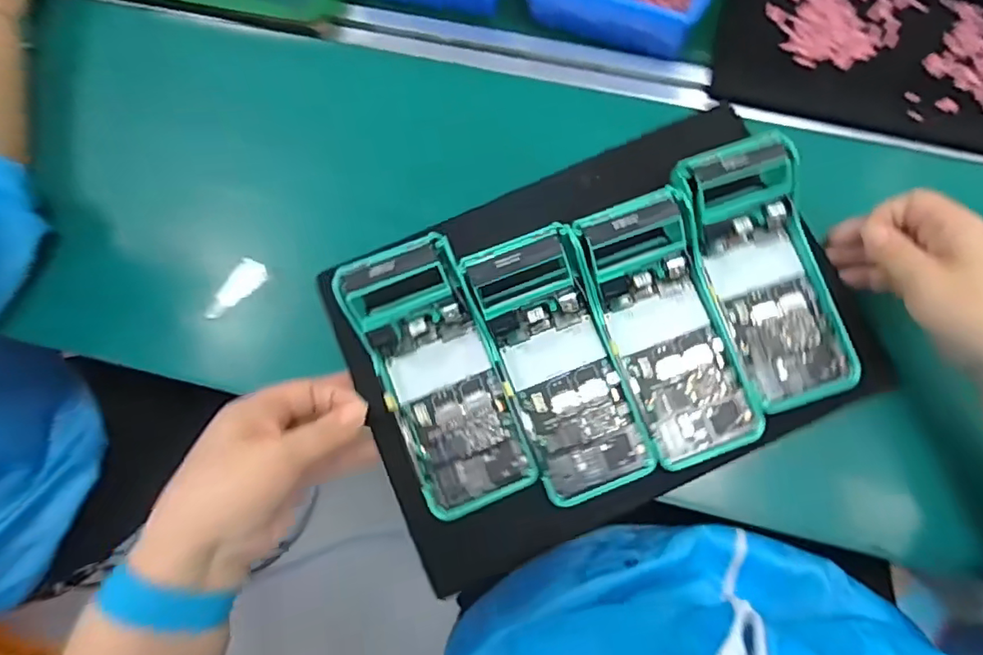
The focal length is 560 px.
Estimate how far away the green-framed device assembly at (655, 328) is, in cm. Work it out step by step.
Edges: (618, 204), (714, 455)
Physical span ≈ 17.3 cm
Span in pixels = sqrt((714 - 618)^2 + (455 - 204)^2) = 269 px
Distance = focal length * physical span / span in pixels = 560 * 17.3 / 269 = 36.0 cm
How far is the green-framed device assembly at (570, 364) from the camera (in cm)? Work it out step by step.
Edges: (510, 240), (607, 491)
Physical span ≈ 17.8 cm
Span in pixels = sqrt((607 - 510)^2 + (491 - 240)^2) = 269 px
Distance = focal length * physical span / span in pixels = 560 * 17.8 / 269 = 37.1 cm
